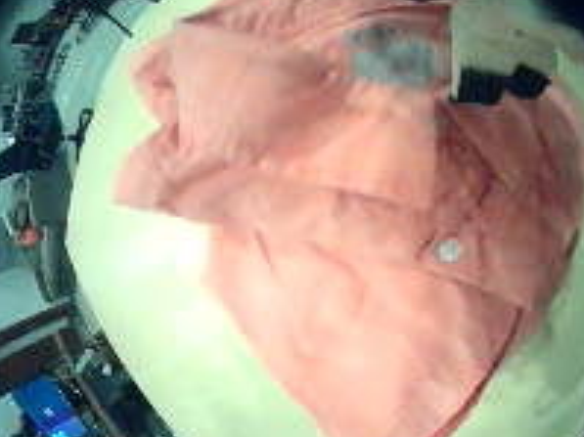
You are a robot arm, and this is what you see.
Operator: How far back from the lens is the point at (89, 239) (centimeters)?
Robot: 30cm
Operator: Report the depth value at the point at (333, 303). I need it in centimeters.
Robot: 13cm
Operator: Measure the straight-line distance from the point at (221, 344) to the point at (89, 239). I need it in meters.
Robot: 0.32m
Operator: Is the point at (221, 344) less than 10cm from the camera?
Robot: No
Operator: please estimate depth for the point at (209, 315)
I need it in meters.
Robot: 0.19m
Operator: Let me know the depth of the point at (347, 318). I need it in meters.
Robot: 0.12m
